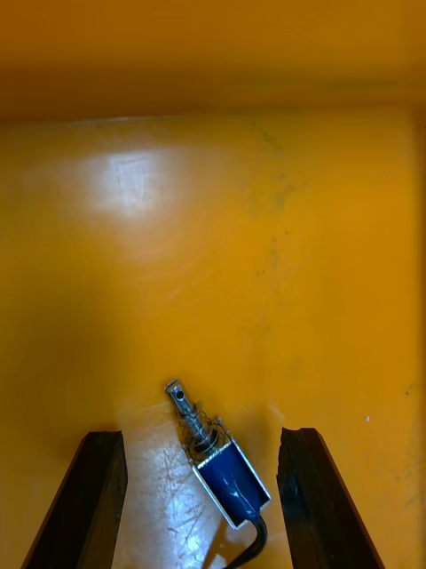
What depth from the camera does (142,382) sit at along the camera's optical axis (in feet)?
0.339

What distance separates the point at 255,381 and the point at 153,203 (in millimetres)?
66

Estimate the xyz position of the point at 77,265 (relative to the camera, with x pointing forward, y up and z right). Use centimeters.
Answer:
(9.3, 0.3, -3.4)

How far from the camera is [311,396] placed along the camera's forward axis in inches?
4.92

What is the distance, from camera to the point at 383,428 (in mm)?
139

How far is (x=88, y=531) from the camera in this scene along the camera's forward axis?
2.70 inches

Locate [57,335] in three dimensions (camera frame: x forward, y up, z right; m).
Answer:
(0.094, -0.016, -0.040)

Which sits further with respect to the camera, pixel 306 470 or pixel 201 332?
pixel 201 332

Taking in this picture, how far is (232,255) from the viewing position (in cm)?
10.7

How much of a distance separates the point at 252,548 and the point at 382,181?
5.35 inches

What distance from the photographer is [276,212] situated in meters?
0.110

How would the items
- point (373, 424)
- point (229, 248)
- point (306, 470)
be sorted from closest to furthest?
point (306, 470) < point (229, 248) < point (373, 424)

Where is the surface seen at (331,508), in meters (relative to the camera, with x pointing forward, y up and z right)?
(0.075, -0.050, 0.027)

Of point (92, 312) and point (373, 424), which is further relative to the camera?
point (373, 424)

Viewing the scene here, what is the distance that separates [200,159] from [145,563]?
0.129 meters

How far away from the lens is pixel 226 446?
0.105m

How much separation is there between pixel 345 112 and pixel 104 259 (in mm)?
90

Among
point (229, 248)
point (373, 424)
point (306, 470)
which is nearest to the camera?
point (306, 470)

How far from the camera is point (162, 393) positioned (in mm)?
106

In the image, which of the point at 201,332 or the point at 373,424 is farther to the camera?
the point at 373,424

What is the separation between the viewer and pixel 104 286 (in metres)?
0.096

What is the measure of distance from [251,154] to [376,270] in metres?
0.063

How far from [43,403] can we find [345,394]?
10.3cm
